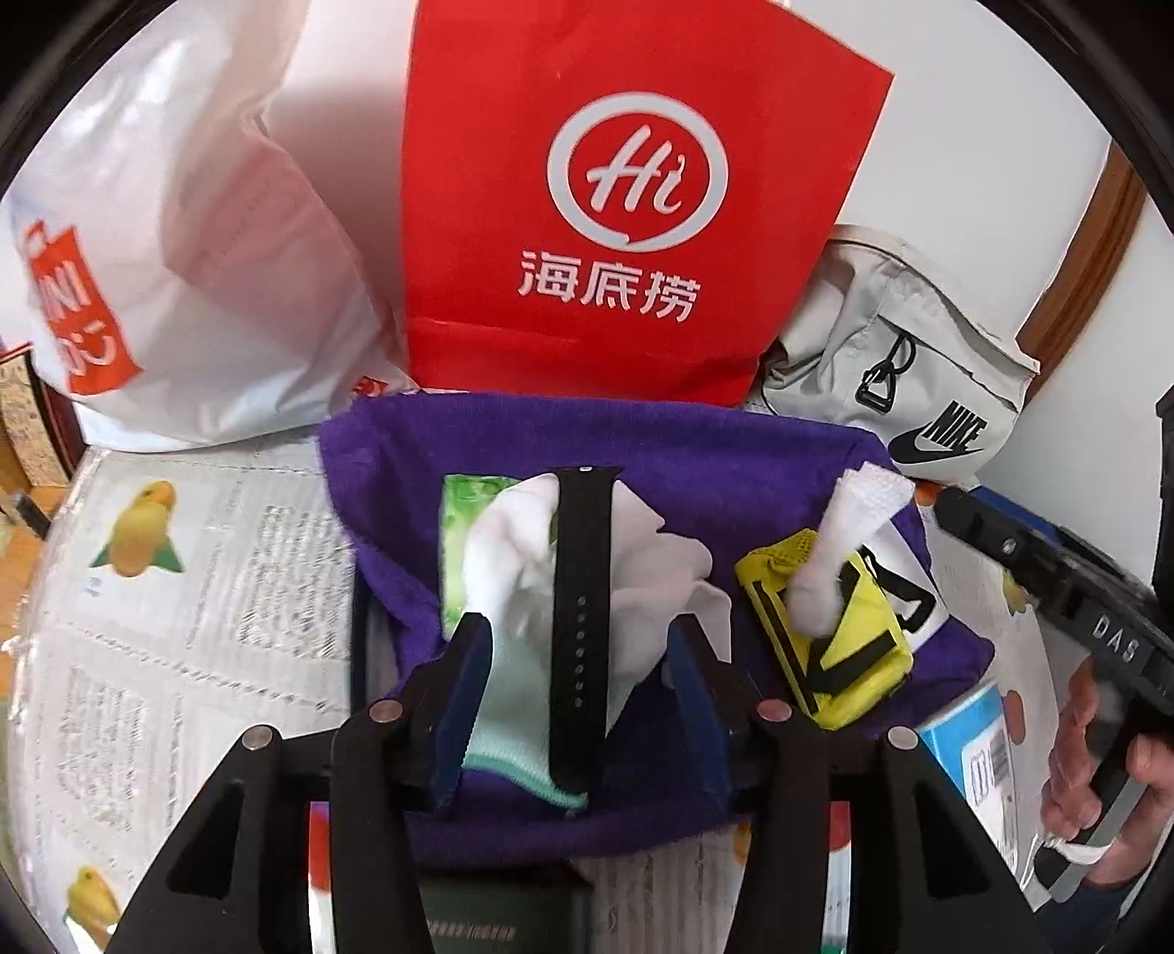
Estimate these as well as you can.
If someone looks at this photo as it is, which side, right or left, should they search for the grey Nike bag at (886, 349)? Right
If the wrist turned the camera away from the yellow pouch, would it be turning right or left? Left
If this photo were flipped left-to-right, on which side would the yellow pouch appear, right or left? Left
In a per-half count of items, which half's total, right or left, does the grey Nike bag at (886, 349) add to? Right
